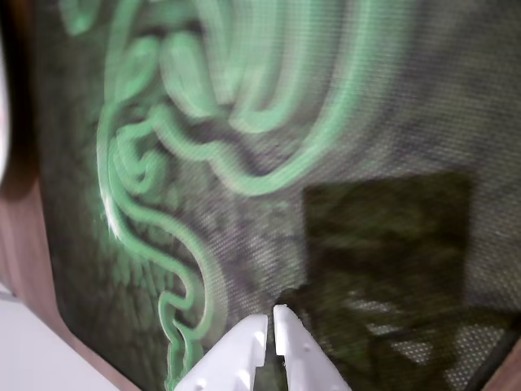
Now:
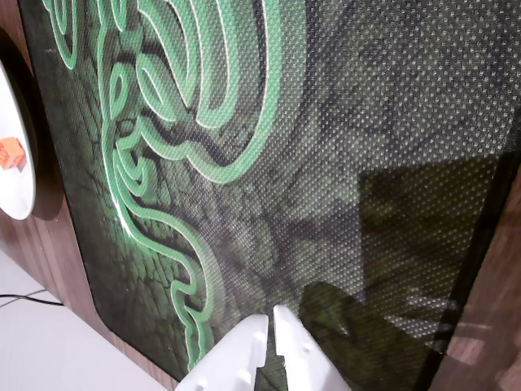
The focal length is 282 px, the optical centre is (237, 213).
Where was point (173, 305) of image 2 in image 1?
[159, 317]
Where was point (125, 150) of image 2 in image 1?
[129, 140]
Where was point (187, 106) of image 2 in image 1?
[222, 102]
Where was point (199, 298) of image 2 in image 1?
[194, 314]
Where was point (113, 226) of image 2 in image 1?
[96, 223]
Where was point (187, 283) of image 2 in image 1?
[181, 297]
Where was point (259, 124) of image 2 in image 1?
[310, 136]
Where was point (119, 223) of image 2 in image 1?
[104, 220]
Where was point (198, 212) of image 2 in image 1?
[211, 222]
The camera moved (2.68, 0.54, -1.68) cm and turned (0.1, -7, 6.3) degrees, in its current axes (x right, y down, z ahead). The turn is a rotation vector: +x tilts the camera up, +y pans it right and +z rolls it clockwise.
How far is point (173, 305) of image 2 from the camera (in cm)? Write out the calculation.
In image 1: (159, 317)
Lens distortion: small
Without the rotation = (159, 317) rotated by (-0.1, 7, -6.3) degrees = (206, 321)
Disparity in x = 206 - 173 = 33 px
Pixels from centre = 206 - 237 = -31 px
Depth = (focal length * move right - pixels from centre * move ahead) / disparity = (282 * 2.68 - (-31) * (-1.68)) / 33 = (755.76 - 52.08) / 33 = 703.68 / 33 = 21.3 cm
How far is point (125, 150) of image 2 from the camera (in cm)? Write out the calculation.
In image 1: (129, 140)
Lens distortion: small
Without the rotation = (129, 140) rotated by (-0.1, 7, -6.3) degrees = (160, 153)
Disparity in x = 160 - 125 = 35 px
Pixels from centre = 160 - 237 = -77 px
Depth = (focal length * move right - pixels from centre * move ahead) / disparity = (282 * 2.68 - (-77) * (-1.68)) / 35 = (755.76 - 129.36) / 35 = 626.4 / 35 = 17.9 cm
